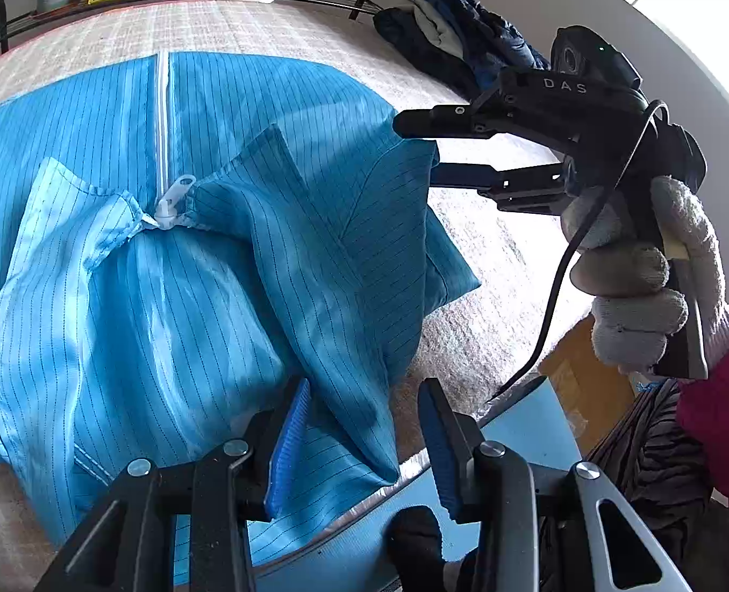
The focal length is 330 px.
Operator: Give the 3D distance separating the blue pinstriped jacket near (155, 262) and the pinkish checked blanket near (273, 33). Round it.
Robot: 39 cm
Operator: Give the 3D distance separating the point at (426, 390) and the grey knitted glove near (644, 280). Round it.
Robot: 12 cm
Operator: Give the 3D distance separating the point at (469, 209) and the point at (621, 396). Round it.
Robot: 119 cm
Operator: Give the 3D distance separating the point at (172, 490) and the point at (254, 155). Round it.
Robot: 15 cm
Operator: Give the 3D distance separating the point at (592, 376) and the point at (353, 484). Round it.
Robot: 108 cm
